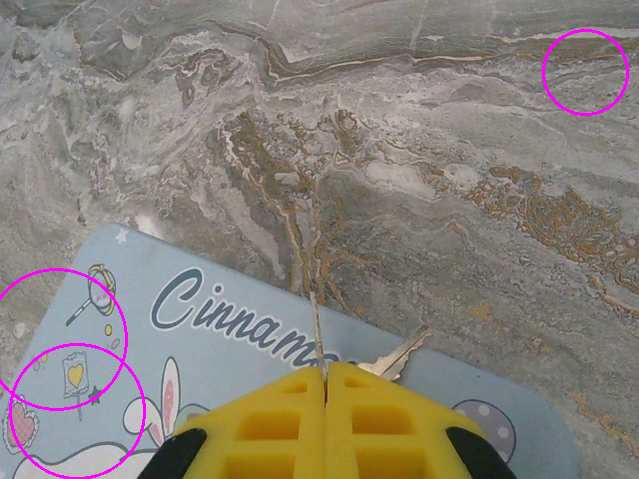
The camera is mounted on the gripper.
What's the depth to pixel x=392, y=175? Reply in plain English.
It's roughly 20.1 cm from the lens.
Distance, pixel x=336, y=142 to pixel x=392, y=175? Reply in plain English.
Around 4.0 cm.
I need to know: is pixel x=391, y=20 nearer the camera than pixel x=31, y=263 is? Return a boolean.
True
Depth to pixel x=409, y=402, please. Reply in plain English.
Estimated at 7.2 cm.
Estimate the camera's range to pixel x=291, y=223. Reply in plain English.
That's 21.2 cm.
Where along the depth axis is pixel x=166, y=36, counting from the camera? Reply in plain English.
Somewhere near 30.4 cm.
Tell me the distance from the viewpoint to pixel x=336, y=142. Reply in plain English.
It's 21.9 cm away.
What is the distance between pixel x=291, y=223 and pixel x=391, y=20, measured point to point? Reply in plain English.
Best guess: 13.8 cm.
